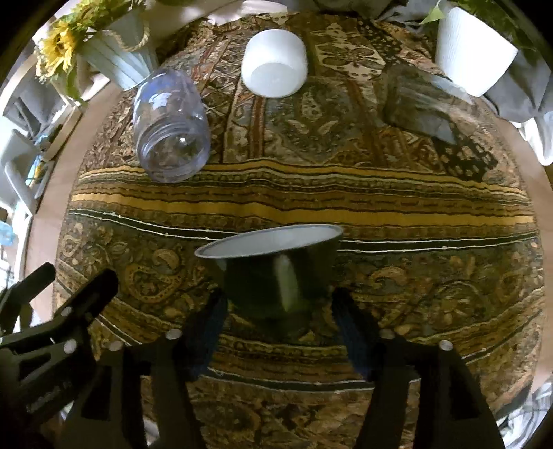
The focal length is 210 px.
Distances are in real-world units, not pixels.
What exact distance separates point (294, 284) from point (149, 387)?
0.550ft

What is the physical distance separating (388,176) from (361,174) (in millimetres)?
24

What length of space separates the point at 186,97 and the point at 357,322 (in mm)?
194

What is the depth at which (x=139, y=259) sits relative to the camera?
0.157 meters

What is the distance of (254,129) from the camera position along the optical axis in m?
0.180

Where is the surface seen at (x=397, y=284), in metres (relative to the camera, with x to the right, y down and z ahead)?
(0.082, 0.033, 0.130)

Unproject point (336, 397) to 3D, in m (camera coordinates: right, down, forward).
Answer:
(0.039, 0.111, 0.112)

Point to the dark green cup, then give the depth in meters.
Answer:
(273, 273), 0.082 meters

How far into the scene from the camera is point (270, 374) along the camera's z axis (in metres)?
0.122

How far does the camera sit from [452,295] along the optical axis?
0.396 ft

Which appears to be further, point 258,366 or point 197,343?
point 258,366

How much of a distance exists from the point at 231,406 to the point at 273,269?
0.123 meters

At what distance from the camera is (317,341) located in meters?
0.126

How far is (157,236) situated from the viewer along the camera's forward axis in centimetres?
16.1

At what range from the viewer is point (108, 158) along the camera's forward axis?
0.674 feet

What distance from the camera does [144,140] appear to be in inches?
4.74

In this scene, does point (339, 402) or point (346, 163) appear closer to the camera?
point (339, 402)

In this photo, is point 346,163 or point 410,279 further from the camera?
point 346,163
